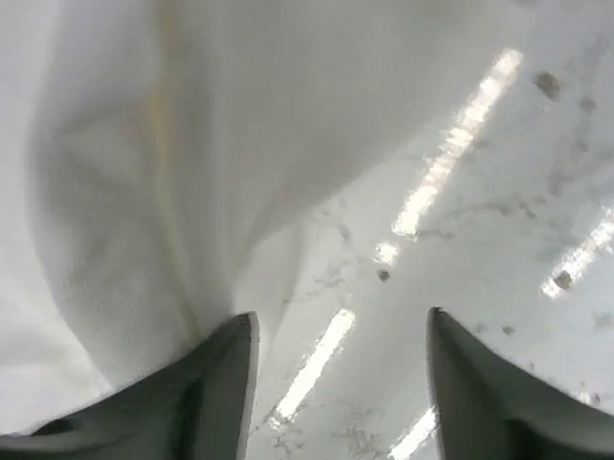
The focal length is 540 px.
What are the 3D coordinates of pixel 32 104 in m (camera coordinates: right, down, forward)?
(-0.093, -0.043, 0.190)

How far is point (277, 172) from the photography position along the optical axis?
0.20 m

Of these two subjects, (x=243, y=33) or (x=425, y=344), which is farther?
(x=425, y=344)

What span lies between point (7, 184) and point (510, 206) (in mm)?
190

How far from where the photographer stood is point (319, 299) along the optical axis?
9.13 inches

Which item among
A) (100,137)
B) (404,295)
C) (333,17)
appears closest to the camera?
(333,17)

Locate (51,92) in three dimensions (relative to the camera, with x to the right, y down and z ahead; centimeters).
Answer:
(-8.5, -4.6, 18.7)

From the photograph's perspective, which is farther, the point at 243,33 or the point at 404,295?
the point at 404,295

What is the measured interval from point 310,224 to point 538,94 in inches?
3.69

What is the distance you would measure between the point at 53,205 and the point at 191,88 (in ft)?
0.24

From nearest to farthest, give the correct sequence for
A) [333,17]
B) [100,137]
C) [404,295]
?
[333,17], [100,137], [404,295]

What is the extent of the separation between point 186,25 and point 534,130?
11.9 cm

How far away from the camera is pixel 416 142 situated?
0.19m

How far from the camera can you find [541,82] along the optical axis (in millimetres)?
172

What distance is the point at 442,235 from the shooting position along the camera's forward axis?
0.21 m

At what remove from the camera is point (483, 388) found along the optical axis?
0.295ft

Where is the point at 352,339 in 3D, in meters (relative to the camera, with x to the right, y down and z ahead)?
(0.021, 0.050, 0.243)

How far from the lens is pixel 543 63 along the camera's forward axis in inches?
6.66

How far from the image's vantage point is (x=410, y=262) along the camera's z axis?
21.7 centimetres

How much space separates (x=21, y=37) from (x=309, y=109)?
94 mm

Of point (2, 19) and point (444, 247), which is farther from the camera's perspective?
point (444, 247)

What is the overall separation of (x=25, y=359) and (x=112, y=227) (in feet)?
0.33

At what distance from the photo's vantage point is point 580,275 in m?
0.21
